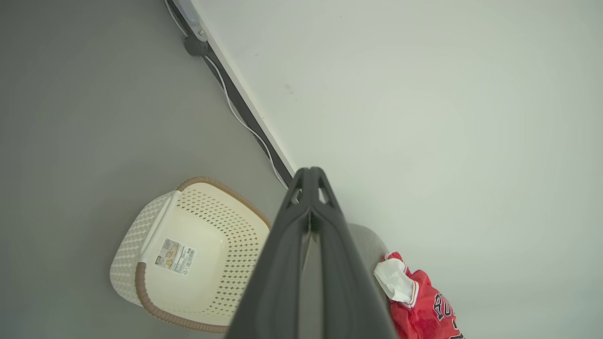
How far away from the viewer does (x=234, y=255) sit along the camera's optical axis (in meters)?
0.533

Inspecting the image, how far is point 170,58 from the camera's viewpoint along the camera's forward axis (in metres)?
0.520

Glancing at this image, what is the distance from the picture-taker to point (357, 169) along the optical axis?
29.20 inches

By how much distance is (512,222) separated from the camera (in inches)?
27.76

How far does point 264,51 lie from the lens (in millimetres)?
575

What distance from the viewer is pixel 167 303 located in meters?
0.406

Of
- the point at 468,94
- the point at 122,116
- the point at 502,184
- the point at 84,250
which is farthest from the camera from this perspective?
the point at 502,184

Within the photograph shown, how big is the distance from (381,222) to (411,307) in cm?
38.4

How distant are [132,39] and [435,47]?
24.96 inches

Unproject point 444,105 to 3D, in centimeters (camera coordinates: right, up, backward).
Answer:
(34.7, 14.3, -55.0)

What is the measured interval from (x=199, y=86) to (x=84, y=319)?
50.6cm

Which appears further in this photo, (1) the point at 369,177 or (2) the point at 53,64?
(1) the point at 369,177

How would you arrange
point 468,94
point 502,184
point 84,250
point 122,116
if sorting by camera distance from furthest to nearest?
point 502,184 → point 468,94 → point 122,116 → point 84,250

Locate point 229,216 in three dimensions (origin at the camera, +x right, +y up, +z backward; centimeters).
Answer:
(-15.4, -11.1, -48.9)

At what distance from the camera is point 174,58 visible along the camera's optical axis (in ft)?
1.735

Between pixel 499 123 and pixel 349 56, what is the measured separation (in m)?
0.398

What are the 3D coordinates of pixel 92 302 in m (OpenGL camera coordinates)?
(-0.310, -0.204, -0.319)

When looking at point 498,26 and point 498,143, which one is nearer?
point 498,26

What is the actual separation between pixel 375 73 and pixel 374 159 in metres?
0.262

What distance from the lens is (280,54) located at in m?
0.571

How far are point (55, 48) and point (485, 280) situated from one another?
1465 mm

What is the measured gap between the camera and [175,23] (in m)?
0.545

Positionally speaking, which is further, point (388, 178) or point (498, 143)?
point (388, 178)
